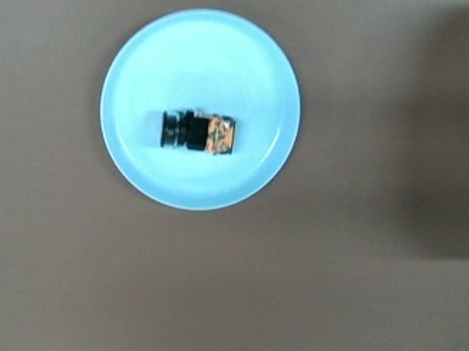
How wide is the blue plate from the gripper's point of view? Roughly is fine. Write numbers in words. nineteen centimetres
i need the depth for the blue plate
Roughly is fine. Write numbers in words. fifty-two centimetres
